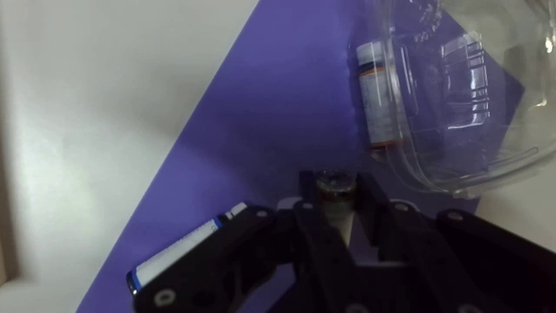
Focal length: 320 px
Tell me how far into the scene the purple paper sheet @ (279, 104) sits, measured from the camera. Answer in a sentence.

The purple paper sheet @ (279, 104) has a depth from the camera of 229 mm.

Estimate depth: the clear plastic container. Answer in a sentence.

The clear plastic container lies at roughly 295 mm from the camera.

